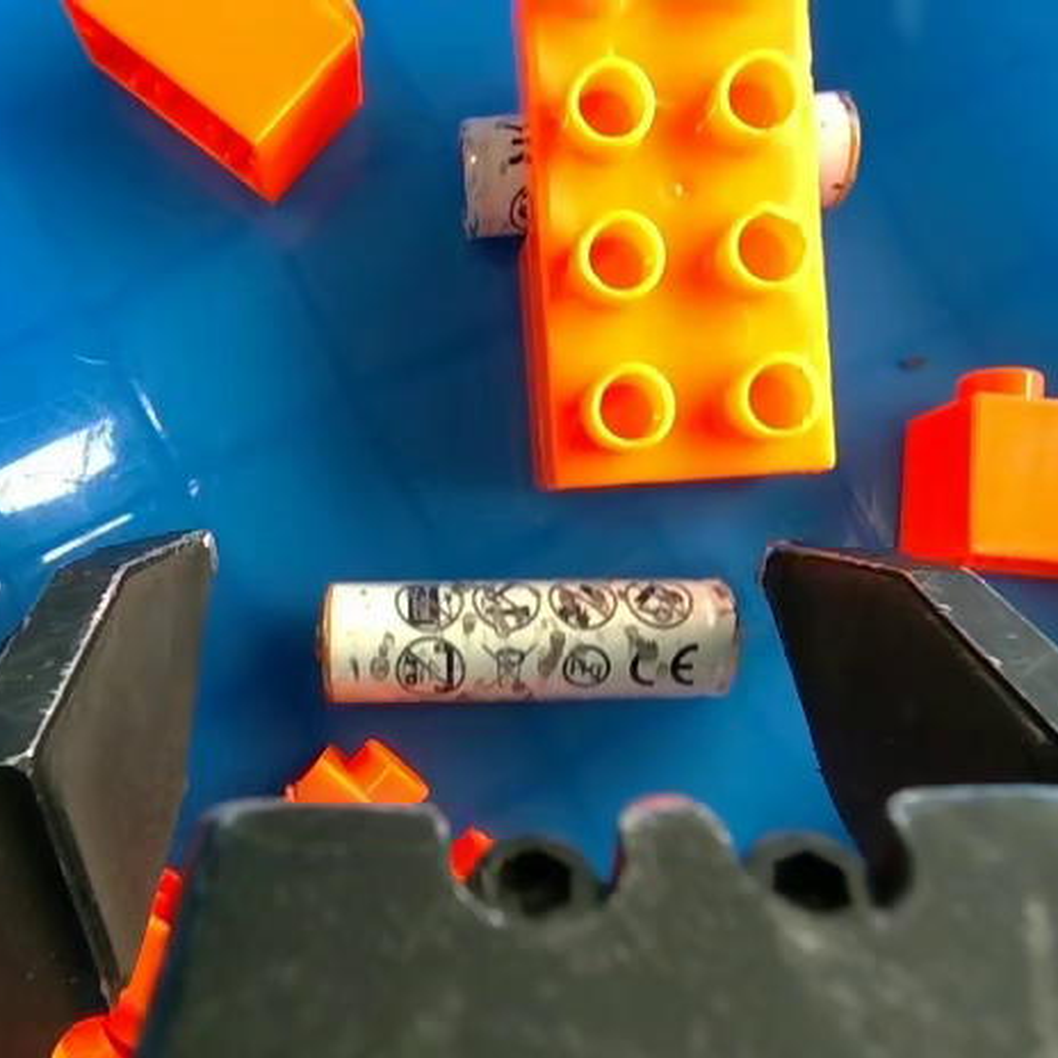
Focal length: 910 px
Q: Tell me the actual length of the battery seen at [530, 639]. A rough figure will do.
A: 4 cm
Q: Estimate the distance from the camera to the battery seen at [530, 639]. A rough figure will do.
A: 10 cm
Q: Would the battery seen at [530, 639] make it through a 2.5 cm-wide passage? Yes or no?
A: Yes
